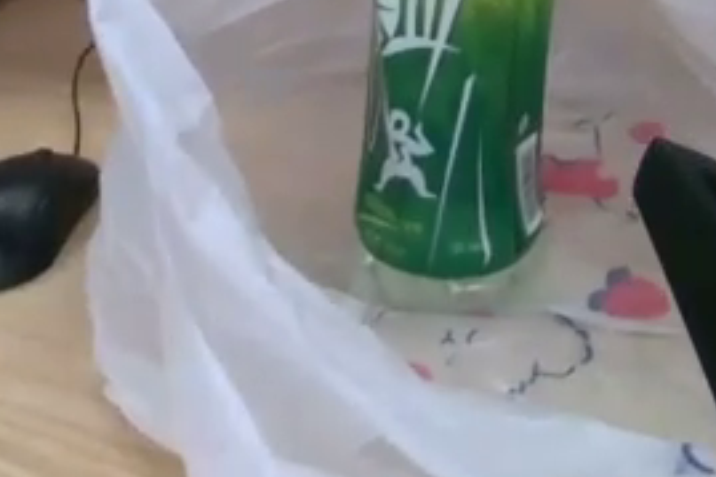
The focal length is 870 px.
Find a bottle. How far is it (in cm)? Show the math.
Position in the image: (461, 46)
Edges: (371, 18), (552, 20)
Span in pixels = √((552 − 371)² + (20 − 18)²) = 181 px
Real span ≈ 5.9 cm
Depth = focal length × real span / span in pixels = 870 × 5.9 / 181 = 28.4 cm
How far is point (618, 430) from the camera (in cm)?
28.1
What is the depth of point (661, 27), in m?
0.39
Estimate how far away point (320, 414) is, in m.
0.24
